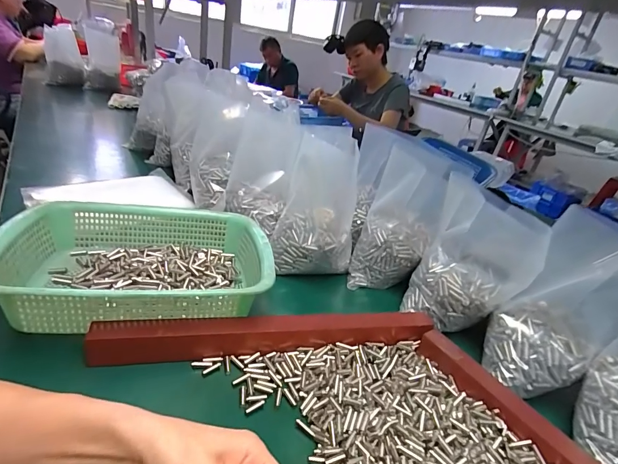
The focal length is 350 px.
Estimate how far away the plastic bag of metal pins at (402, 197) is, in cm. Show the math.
Endpoints: (380, 127), (380, 289)
True size ≈ 27.0 cm
Size in pixels = 289 - 127 = 162 px
Depth = focal length × true size / size in pixels = 350 × 27.0 / 162 = 58.3 cm
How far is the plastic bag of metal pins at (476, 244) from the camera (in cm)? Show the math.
Endpoints: (496, 195), (440, 331)
True size ≈ 20.3 cm
Size in pixels = √((496 - 440)² + (331 - 195)²) = 147 px
Depth = focal length × true size / size in pixels = 350 × 20.3 / 147 = 48.3 cm
